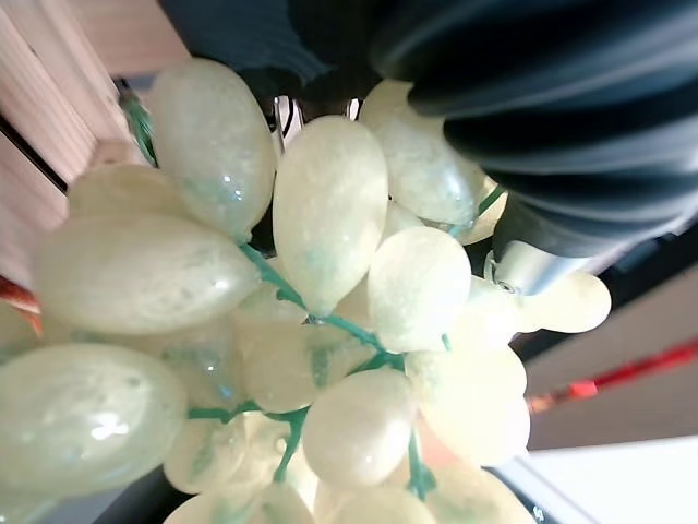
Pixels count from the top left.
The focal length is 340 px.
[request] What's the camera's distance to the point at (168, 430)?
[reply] 2.8 inches
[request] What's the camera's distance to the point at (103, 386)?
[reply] 2.5 inches
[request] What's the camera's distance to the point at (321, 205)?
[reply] 3.0 inches
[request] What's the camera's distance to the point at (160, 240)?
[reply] 2.8 inches
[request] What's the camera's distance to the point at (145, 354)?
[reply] 2.9 inches
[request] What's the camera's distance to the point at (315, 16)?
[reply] 2.1 inches
